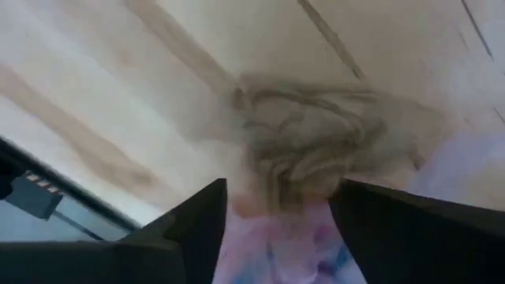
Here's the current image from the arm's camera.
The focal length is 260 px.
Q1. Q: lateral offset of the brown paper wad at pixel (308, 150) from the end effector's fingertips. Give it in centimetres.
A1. Right 1.6cm.

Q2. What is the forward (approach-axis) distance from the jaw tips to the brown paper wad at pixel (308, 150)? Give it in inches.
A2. 0.9in.

